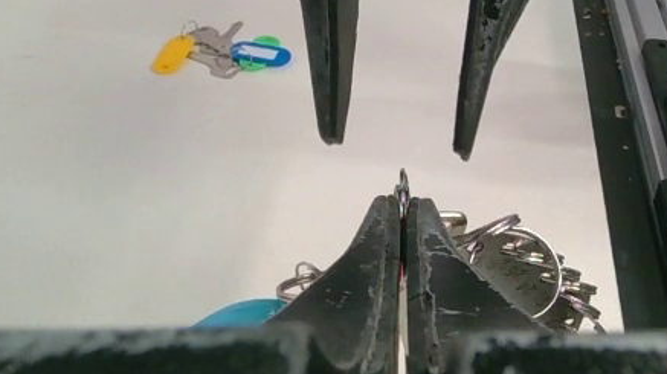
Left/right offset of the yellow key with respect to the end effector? For the yellow key: 18.8 cm left.
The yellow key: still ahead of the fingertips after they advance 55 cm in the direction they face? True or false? False
